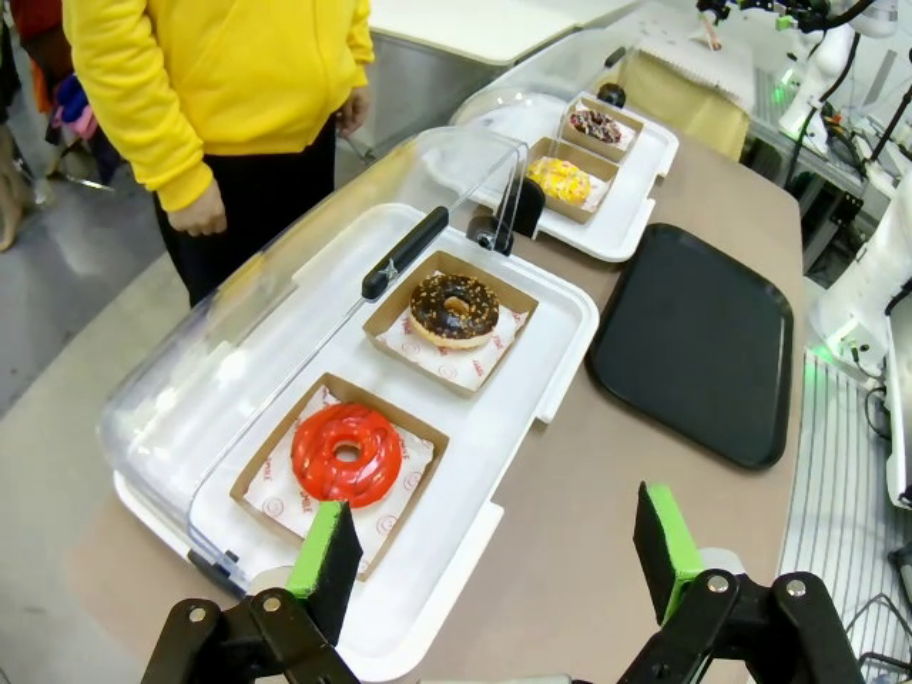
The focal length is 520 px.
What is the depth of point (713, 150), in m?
0.93
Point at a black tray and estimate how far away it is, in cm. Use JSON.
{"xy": [691, 348], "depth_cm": 58.6}
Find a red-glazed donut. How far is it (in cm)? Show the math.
Position in the image: (362, 480)
Edge pixels: (294, 441), (399, 466)
Span in pixels = √((399 - 294)² + (466 - 441)²) = 108 px
Actual span ≈ 8.9 cm
Distance = focal length · actual span / span in pixels = 520 · 8.9 / 108 = 42.9 cm
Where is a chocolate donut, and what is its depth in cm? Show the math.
Position in the image: (453, 309)
Edge pixels: (411, 308), (497, 315)
Span in pixels = √((497 - 411)² + (315 - 308)²) = 86 px
Actual span ≈ 8.9 cm
Distance = focal length · actual span / span in pixels = 520 · 8.9 / 86 = 53.8 cm
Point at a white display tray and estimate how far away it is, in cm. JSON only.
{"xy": [396, 609], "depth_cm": 36.6}
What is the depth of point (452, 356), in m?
0.52
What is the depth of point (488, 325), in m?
0.52
